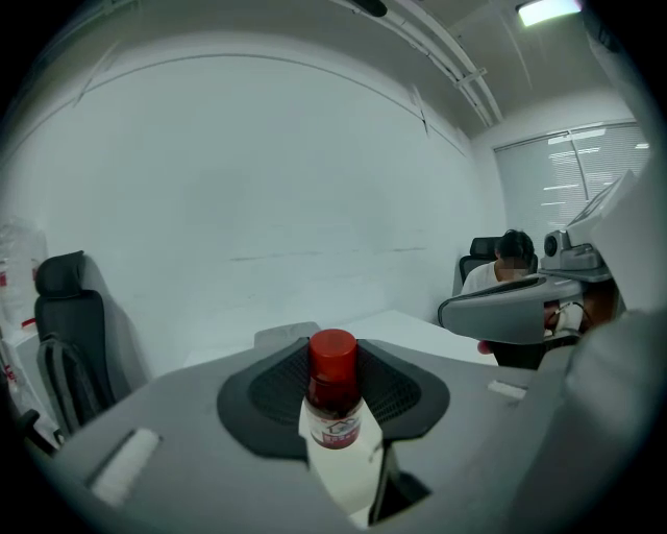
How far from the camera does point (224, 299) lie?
47.2 centimetres

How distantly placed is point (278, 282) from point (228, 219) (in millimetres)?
281

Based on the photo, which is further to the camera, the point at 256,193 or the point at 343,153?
the point at 343,153

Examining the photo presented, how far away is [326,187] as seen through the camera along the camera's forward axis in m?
0.611

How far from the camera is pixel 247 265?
503 mm

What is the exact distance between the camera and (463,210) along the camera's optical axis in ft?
3.831

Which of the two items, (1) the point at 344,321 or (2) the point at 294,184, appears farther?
(1) the point at 344,321

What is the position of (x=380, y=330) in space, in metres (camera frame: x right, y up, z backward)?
(0.187, -0.259, -0.584)

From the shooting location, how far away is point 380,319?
68.0 centimetres

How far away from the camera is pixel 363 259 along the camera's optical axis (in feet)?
2.303

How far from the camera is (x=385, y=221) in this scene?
749 millimetres

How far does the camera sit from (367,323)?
65.3cm

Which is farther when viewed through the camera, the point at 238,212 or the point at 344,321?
the point at 344,321

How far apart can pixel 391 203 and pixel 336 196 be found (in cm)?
32.1

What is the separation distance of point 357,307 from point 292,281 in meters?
0.324

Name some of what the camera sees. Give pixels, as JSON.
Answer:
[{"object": "bottle", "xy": [335, 402]}]

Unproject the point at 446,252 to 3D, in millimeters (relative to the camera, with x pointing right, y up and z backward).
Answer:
(837, 88, -1020)

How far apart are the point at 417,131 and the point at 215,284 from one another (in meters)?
1.530
